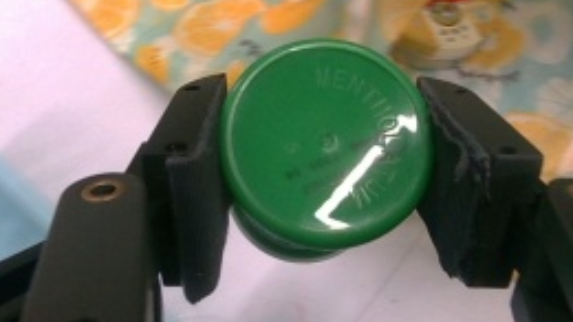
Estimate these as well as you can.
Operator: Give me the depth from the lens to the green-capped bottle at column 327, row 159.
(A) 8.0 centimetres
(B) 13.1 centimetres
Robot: A
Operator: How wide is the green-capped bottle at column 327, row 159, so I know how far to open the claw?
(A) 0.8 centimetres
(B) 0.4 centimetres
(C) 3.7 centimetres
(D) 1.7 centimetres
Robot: C
